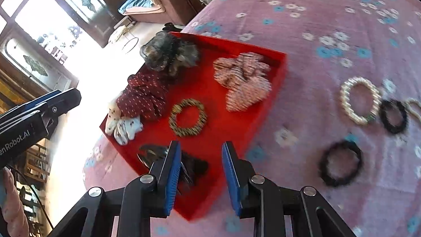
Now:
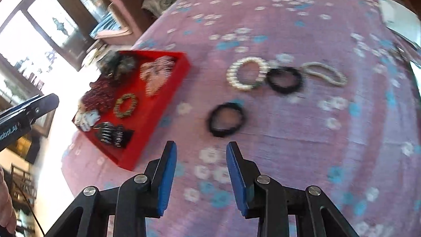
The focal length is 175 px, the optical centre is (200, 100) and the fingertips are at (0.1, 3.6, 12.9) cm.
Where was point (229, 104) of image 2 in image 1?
[347, 143]
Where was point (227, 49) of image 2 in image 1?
[330, 58]
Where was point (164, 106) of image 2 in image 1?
[257, 131]
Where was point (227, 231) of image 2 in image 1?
out of view
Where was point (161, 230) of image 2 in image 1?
out of view
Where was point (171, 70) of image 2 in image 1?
[267, 77]
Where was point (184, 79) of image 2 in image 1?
[280, 92]
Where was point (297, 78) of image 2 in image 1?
[402, 116]
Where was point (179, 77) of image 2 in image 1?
[277, 88]
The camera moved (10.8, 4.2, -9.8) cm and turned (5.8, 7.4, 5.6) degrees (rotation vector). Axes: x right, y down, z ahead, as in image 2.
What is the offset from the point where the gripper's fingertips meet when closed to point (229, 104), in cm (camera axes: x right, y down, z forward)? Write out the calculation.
Match in image 1: (347, 143)
Lens distortion: too large to triangulate
Depth by eye: about 25.7 cm
Right of the camera: about 4.4 cm
Down from the camera: about 0.5 cm
From the fingertips = (right, down, depth) - fingertips = (4.4, 0.5, 25.7) - (0.1, 3.6, 12.9) = (4.3, -3.1, 12.8) cm
If I closed now, would that point be between the fingertips? no
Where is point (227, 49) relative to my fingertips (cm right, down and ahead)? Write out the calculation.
Match in image 1: (330, 58)
Lens distortion: too large to triangulate
Depth by eye: about 33.1 cm
Right of the camera: about 5.3 cm
Down from the camera: about -10.1 cm
From the fingertips = (right, down, depth) - fingertips = (5.3, -10.1, 33.1) - (0.1, 3.6, 12.9) = (5.2, -13.7, 20.2) cm
If I closed now, would that point be between the fingertips? no
